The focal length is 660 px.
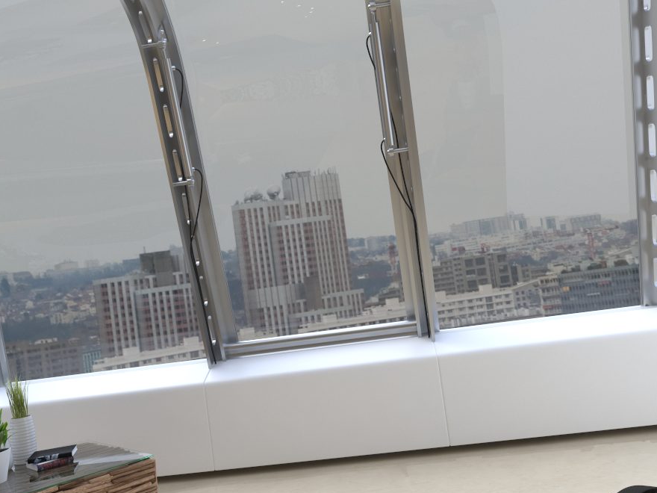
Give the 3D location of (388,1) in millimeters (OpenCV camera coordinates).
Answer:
(357, -1456, 3960)

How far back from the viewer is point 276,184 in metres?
4.56

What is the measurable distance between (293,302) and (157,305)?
1.00 m

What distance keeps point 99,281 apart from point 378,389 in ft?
7.11

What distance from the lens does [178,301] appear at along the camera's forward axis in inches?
189

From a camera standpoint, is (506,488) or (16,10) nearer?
(506,488)

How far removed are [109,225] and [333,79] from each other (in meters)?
1.88

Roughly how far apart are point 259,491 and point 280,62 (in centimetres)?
271

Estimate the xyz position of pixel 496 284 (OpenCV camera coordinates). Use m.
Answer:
(1.17, 0.27, 4.65)

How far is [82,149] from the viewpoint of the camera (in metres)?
4.56

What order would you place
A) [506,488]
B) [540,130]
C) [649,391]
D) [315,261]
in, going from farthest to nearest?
[315,261] → [540,130] → [649,391] → [506,488]

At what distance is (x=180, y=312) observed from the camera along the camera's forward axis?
4.82 meters

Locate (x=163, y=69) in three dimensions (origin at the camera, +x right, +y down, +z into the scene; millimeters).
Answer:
(-1025, -1103, 4108)

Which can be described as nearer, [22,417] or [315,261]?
[22,417]

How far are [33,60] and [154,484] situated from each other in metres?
2.86

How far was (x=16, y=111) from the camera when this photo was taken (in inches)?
178

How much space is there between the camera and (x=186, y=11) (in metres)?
4.20

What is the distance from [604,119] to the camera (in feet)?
14.2

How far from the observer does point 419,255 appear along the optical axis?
4539 mm

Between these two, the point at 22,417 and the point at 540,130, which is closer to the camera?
the point at 22,417

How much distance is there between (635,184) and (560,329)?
3.58ft

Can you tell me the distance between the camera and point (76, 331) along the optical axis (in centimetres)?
490

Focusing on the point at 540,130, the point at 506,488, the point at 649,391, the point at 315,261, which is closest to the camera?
the point at 506,488
